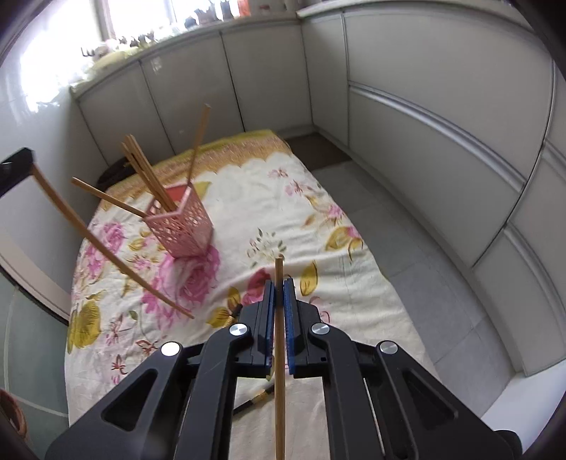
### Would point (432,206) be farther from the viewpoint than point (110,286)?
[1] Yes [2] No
1

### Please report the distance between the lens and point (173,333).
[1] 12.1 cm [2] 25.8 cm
2

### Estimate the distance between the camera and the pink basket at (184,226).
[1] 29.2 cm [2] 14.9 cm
1

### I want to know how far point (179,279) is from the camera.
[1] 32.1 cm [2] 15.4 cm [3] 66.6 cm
1

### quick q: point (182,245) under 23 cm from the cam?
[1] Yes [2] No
2

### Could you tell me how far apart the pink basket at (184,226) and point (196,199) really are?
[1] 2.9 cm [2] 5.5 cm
2

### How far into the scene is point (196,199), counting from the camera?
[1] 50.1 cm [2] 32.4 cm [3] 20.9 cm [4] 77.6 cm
2

